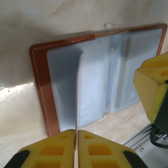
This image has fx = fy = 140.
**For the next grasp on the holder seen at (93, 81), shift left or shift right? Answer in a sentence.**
From the hand's current position, the holder seen at (93, 81) is to the right.

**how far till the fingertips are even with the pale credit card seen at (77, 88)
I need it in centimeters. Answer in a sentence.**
The pale credit card seen at (77, 88) lies ahead of the gripper tips, along the gripper axis, by 5.4 centimeters.

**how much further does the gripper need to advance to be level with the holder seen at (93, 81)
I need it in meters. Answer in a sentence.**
The forward distance from the fingertips along the gripper's pointing direction to the holder seen at (93, 81) is 0.063 meters.

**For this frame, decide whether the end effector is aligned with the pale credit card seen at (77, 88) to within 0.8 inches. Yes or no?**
Yes

